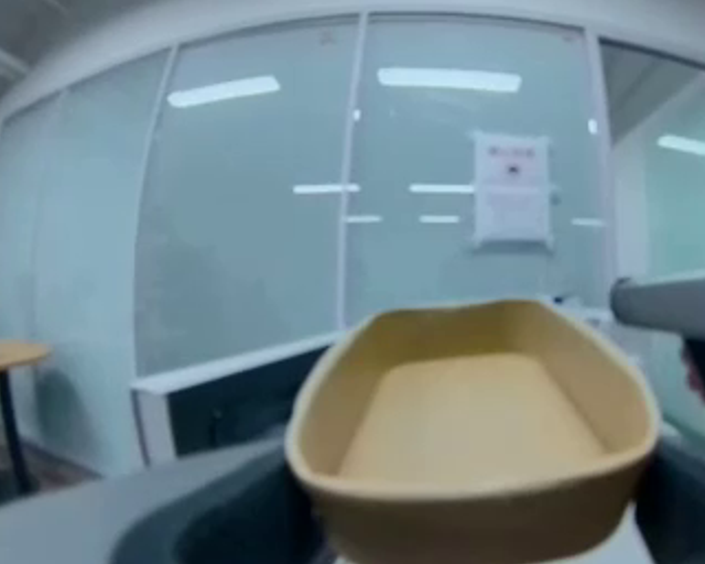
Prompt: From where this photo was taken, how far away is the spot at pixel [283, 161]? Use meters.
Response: 1.395 meters

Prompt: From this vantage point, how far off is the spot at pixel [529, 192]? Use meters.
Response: 1.137 meters

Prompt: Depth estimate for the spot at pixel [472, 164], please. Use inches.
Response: 47.3 inches

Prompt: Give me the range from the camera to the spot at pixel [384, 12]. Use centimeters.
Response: 131.3 centimeters

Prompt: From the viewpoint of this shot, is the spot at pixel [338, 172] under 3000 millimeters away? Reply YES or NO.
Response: YES

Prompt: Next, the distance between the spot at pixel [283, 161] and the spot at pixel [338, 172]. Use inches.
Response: 9.8 inches

